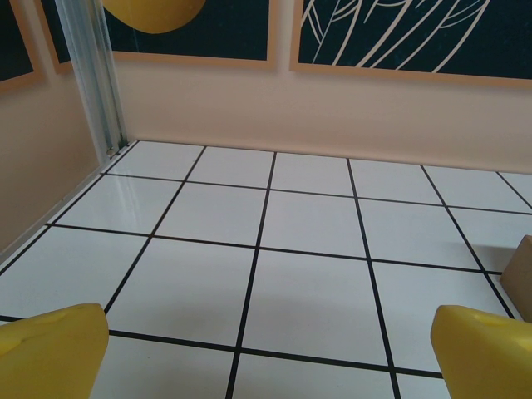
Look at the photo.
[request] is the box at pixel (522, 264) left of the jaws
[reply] Nope.
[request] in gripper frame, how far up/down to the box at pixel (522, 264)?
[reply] Down by 85 mm.
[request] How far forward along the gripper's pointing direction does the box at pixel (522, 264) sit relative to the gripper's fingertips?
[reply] ~137 mm.
